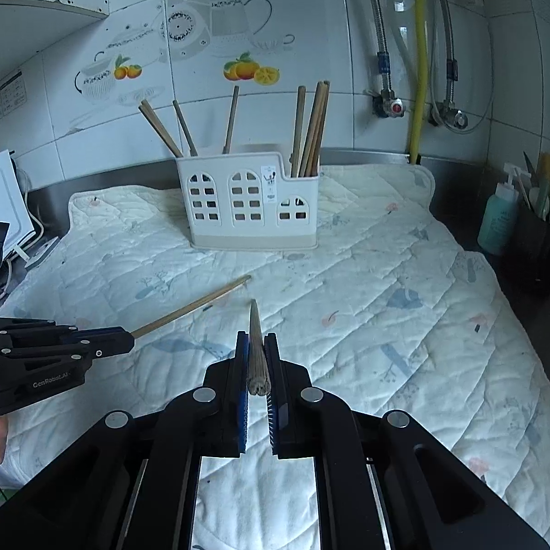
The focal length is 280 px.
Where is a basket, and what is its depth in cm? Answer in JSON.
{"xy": [242, 199], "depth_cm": 36.7}
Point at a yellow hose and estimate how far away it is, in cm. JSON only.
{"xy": [414, 135], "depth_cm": 42.1}
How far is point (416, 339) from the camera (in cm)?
23.9
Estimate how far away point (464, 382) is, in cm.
18.7
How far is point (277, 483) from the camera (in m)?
0.152
